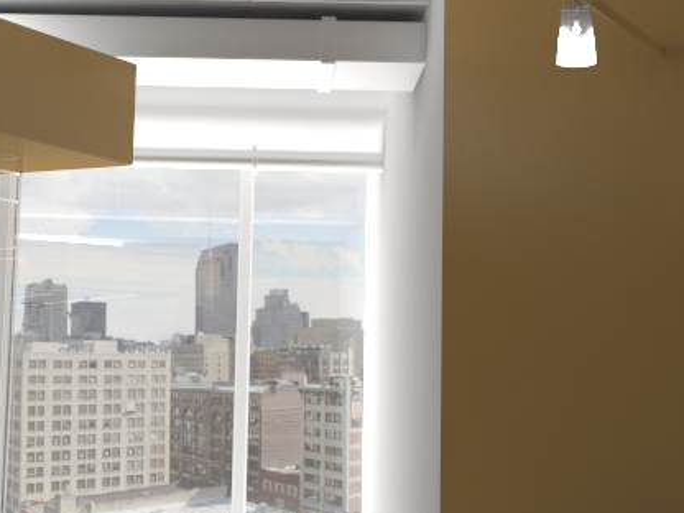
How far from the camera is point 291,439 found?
55.4 feet

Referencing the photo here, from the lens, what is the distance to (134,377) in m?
16.8

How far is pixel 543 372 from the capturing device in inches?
340

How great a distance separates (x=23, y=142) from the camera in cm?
893

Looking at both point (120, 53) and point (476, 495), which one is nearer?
point (476, 495)

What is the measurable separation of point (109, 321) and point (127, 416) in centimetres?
112

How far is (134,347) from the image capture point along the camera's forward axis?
16.9 meters

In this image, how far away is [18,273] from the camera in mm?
16893

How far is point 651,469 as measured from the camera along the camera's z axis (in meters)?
8.30

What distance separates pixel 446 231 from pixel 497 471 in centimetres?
147

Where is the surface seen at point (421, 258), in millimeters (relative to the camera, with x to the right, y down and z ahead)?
(554, 14, 10305)

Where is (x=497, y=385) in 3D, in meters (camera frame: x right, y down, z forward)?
(0.91, 0.76, 8.76)

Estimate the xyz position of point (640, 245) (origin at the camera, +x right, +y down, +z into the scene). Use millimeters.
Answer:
(1689, -66, 8426)

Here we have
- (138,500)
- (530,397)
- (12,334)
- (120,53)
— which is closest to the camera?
(530,397)

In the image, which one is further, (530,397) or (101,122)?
(101,122)

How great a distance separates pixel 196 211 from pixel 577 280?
9.03m

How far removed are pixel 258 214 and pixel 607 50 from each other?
8859 millimetres

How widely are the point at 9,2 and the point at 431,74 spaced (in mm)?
3071

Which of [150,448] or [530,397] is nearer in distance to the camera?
[530,397]

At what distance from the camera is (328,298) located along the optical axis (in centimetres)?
1702

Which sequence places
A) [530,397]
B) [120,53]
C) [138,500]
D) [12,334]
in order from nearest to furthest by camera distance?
[530,397]
[12,334]
[120,53]
[138,500]

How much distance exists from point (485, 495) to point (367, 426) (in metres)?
7.54

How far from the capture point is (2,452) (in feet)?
30.6
